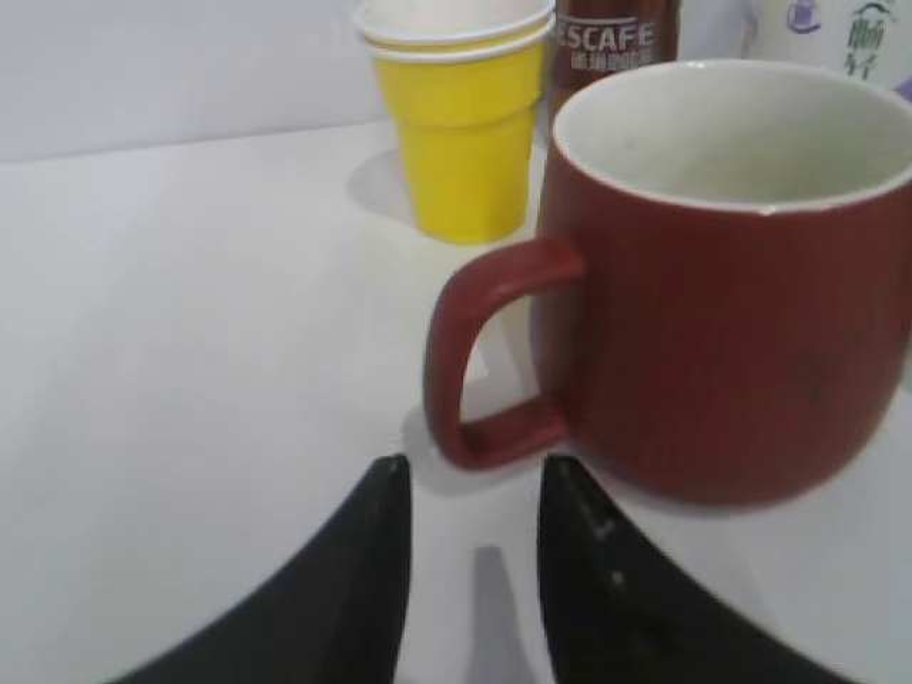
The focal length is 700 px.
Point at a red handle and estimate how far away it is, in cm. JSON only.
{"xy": [508, 274], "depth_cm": 14.3}
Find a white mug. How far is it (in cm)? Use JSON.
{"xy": [859, 39], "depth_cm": 20.7}
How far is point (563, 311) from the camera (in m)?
0.16
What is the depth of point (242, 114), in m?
0.38
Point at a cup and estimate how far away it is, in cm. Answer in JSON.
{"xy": [717, 267], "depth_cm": 12.7}
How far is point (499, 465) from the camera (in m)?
0.17
